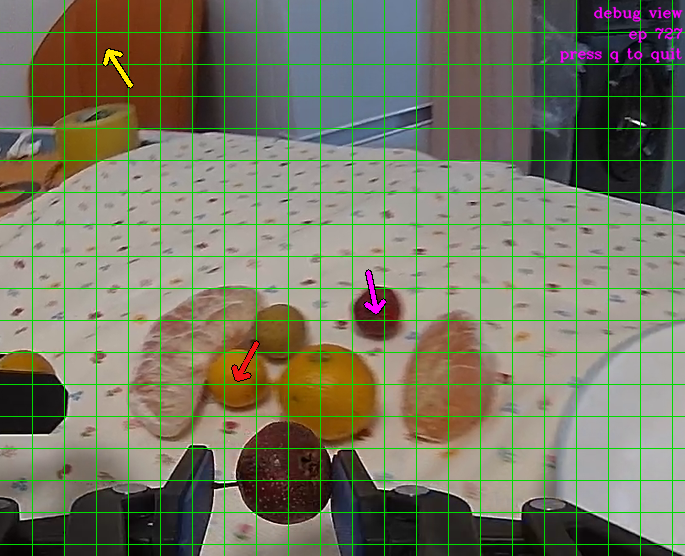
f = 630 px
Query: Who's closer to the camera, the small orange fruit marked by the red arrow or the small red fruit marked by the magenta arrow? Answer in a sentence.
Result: The small orange fruit is closer.
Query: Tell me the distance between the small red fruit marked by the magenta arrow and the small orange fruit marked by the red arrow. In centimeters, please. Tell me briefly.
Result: Estimated: 7.9 centimeters.
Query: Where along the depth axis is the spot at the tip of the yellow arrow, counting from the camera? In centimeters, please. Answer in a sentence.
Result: The depth is 112.9 centimeters.
